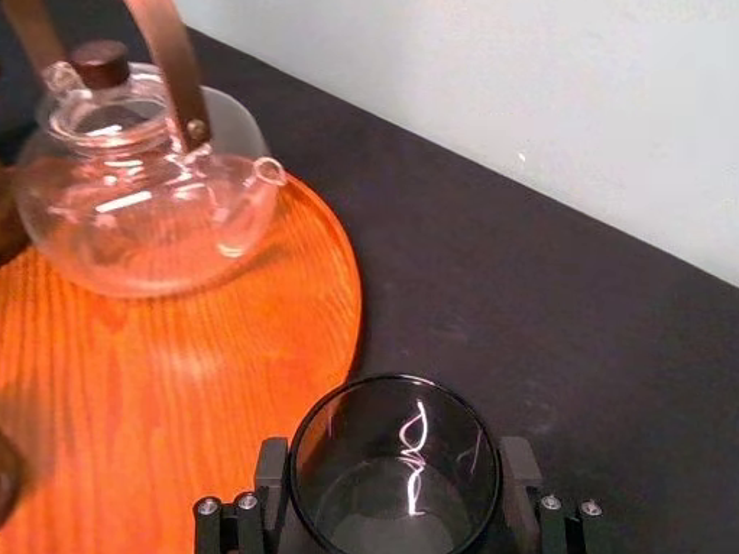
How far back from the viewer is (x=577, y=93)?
13.15 inches

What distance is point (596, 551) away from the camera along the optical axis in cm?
14.0

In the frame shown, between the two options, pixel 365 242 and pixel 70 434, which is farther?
pixel 365 242

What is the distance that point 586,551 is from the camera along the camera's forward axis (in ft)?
0.460

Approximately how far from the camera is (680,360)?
280 millimetres

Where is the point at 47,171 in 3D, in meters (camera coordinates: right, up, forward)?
(-0.168, 0.055, 0.297)

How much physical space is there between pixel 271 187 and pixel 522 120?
188 millimetres

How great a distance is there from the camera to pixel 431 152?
0.427m

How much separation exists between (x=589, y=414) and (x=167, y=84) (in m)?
0.243

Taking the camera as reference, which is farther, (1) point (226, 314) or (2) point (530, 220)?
(2) point (530, 220)

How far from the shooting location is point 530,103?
1.181ft

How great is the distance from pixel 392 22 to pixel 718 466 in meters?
0.340

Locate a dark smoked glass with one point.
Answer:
(392,472)

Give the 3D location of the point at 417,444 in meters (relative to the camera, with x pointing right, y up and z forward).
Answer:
(0.018, -0.062, 0.210)

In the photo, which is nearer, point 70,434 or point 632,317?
point 70,434

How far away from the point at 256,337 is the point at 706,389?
8.85 inches

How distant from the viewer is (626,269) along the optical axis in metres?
0.327

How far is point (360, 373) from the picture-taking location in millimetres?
286
